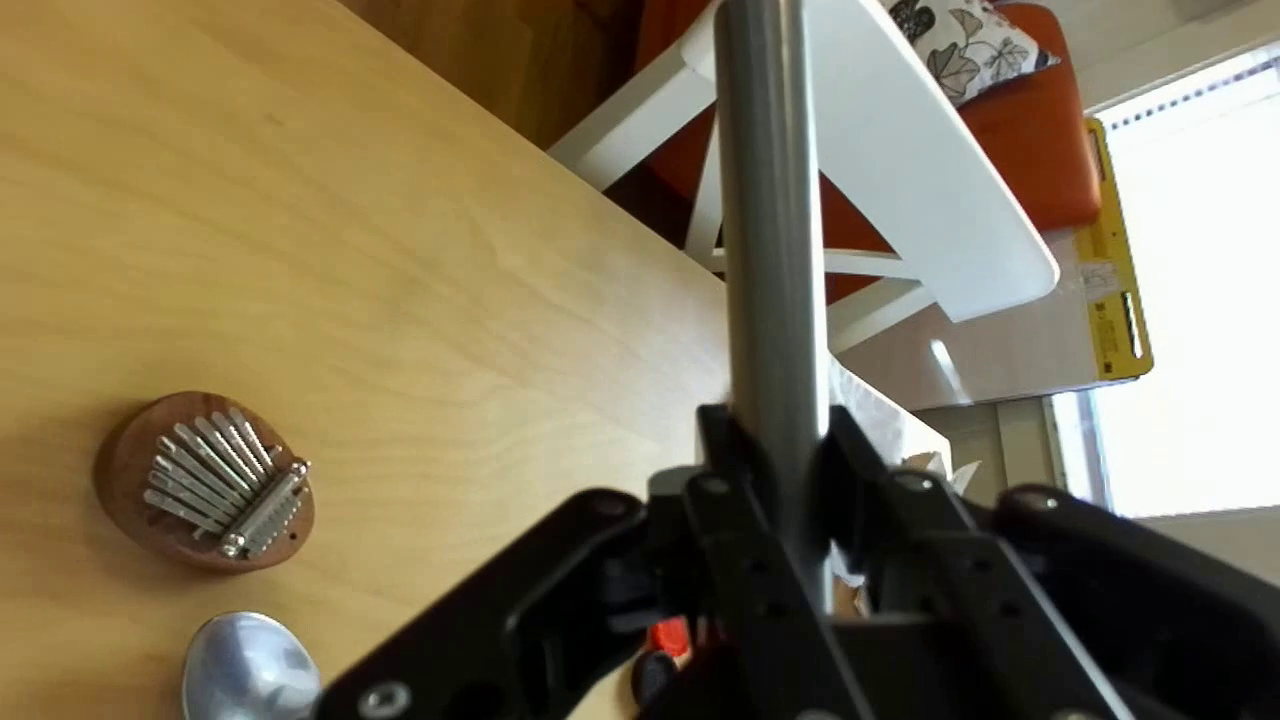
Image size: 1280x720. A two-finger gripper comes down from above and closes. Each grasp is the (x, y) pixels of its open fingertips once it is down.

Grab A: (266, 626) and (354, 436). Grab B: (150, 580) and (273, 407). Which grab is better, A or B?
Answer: B

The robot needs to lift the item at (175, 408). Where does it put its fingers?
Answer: [[161, 595], [264, 392]]

